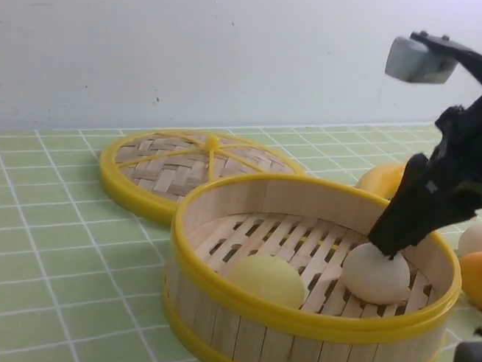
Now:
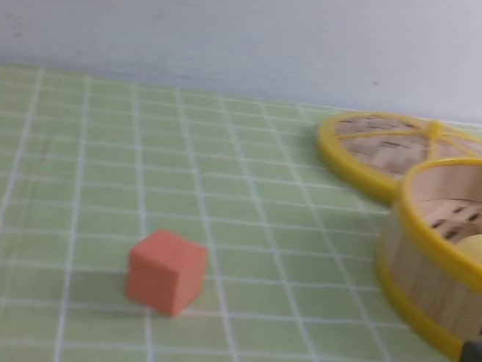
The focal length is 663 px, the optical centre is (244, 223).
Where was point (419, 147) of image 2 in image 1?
[199, 165]
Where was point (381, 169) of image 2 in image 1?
[164, 193]
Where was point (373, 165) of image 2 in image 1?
[156, 190]
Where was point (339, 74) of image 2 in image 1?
[116, 94]
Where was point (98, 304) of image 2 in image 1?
out of view
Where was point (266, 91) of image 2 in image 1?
[43, 121]
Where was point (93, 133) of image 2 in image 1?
out of view
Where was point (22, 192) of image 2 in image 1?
out of view
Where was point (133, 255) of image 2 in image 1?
out of view
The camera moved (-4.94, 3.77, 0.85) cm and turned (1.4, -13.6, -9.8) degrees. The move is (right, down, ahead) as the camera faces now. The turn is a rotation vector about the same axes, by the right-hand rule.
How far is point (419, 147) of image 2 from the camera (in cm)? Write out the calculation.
Same point in image 1: (199, 165)
Lens distortion: small
Corrected for the turn = (199, 165) rotated by (-1.4, 13.6, 9.8) degrees = (366, 187)
Parallax in x = 366 − 419 = -53 px
Pixels from centre = 366 − 244 = 122 px
Depth = (focal length × move right − pixels from centre × move ahead) ÷ parallax = (663 × (-4.94) − 122 × 0.85) ÷ (-53) = (-3275.22 − 103.7) ÷ (-53) = -3378.92 ÷ (-53) = 63.8 cm
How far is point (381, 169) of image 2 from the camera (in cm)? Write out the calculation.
Same point in image 1: (164, 193)
Lens distortion: small
Corrected for the turn = (164, 193) rotated by (-1.4, 13.6, 9.8) degrees = (326, 210)
Parallax in x = 326 − 381 = -55 px
Pixels from centre = 326 − 244 = 82 px
Depth = (focal length × move right − pixels from centre × move ahead) ÷ parallax = (663 × (-4.94) − 82 × 0.85) ÷ (-55) = (-3275.22 − 69.7) ÷ (-55) = -3344.92 ÷ (-55) = 60.8 cm
